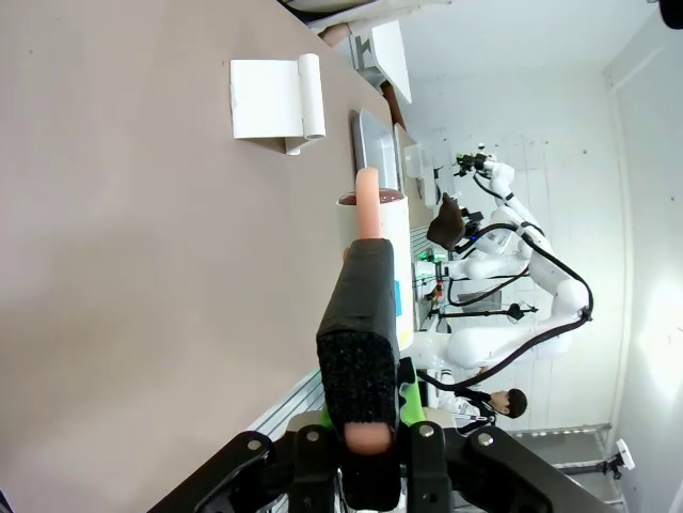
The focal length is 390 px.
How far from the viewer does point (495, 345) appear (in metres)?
0.968

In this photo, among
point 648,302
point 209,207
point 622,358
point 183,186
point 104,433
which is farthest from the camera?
point 622,358

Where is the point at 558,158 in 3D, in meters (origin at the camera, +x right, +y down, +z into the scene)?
(2.328, -1.107, 3.609)

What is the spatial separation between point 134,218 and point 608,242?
437.3 cm

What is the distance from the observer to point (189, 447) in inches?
12.95

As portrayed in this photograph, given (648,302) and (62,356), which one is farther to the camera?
(648,302)

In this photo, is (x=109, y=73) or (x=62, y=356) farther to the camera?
(x=109, y=73)

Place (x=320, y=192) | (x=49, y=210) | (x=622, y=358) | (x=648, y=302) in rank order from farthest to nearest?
(x=622, y=358) → (x=648, y=302) → (x=320, y=192) → (x=49, y=210)

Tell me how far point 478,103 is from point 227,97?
4124 mm

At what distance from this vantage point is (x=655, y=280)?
273.6 centimetres

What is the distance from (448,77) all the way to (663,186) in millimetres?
2569

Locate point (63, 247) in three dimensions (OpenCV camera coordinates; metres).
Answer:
(-0.198, -0.011, 0.228)

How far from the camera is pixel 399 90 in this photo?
1506mm

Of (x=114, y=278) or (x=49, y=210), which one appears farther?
(x=114, y=278)

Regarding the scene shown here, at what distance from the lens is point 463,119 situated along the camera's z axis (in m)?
3.957

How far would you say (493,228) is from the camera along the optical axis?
1210 mm

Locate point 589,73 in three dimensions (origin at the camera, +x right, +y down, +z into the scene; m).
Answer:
(2.748, -2.087, 3.311)

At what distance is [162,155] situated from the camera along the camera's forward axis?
325 mm

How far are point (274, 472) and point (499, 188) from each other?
2273 millimetres

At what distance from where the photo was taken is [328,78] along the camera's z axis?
72.2cm

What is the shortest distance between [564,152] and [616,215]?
0.887m

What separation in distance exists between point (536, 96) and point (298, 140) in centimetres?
411.8

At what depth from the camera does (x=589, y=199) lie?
3.514m
